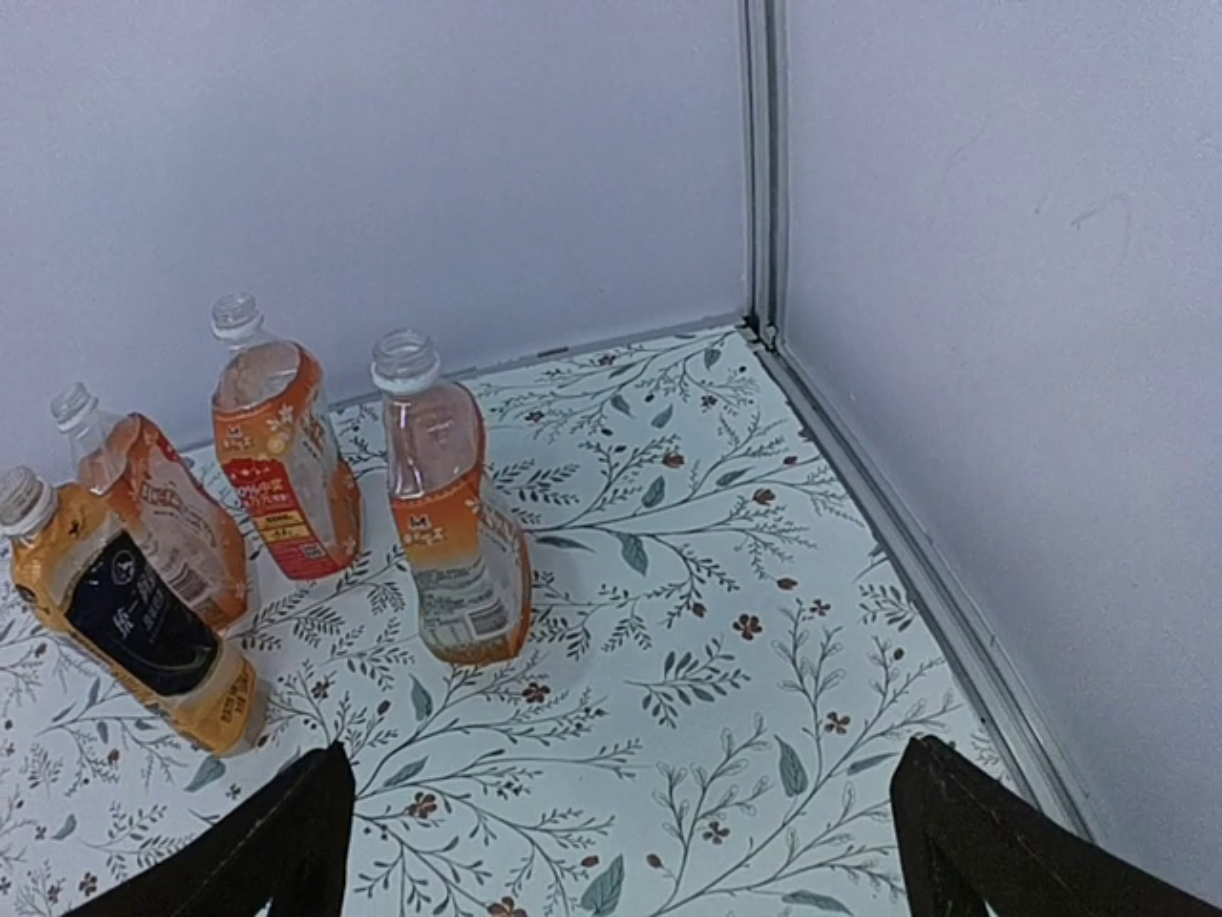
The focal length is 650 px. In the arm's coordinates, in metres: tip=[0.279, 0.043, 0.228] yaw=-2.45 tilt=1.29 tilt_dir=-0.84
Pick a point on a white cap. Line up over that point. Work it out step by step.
White cap: at (405, 367)
Where the gripper would land: below the picture
Gap right in the picture ≈ -0.095 m
Gap up in the picture ≈ 0.191 m
Picture right, in the arm's axes = (cos(yaw), sin(yaw)) = (cos(-2.45), sin(-2.45)) = (-0.770, -0.638)
Picture up, in the arm's axes = (-sin(yaw), cos(yaw)) = (0.638, -0.770)
Move = gap right × picture right + gap up × picture up = -0.095 × (-0.770, -0.638) + 0.191 × (0.638, -0.770) = (0.195, -0.086) m
New position = tip + move = (0.279, 0.043) + (0.195, -0.086) = (0.474, -0.043) m
Distance to move = √(0.195² + (-0.086)²) = 0.213 m
Lined up already (within 0.02 m)? 0.213 ≥ 0.02, so no
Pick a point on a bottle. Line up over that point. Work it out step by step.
Bottle: at (464, 545)
Where the gripper would land: below the picture
Gap right in the picture ≈ -0.080 m
Gap up in the picture ≈ 0.148 m
Picture right, in the arm's axes = (cos(yaw), sin(yaw)) = (cos(-2.45), sin(-2.45)) = (-0.770, -0.638)
Picture up, in the arm's axes = (-sin(yaw), cos(yaw)) = (0.638, -0.770)
Move = gap right × picture right + gap up × picture up = -0.080 × (-0.770, -0.638) + 0.148 × (0.638, -0.770) = (0.156, -0.063) m
New position = tip + move = (0.279, 0.043) + (0.156, -0.063) = (0.435, -0.020) m
Distance to move = √(0.156² + (-0.063)²) = 0.168 m
Lined up already (within 0.02 m)? 0.168 ≥ 0.02, so no
